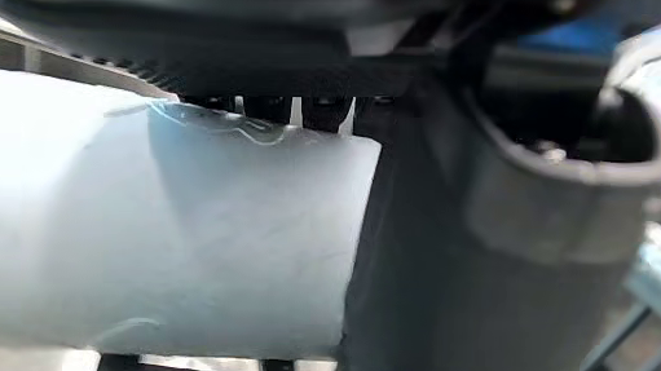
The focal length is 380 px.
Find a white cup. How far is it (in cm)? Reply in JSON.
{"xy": [127, 217], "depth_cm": 7.4}
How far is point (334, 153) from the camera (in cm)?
8.8
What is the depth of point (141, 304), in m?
0.075
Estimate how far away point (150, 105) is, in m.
0.084
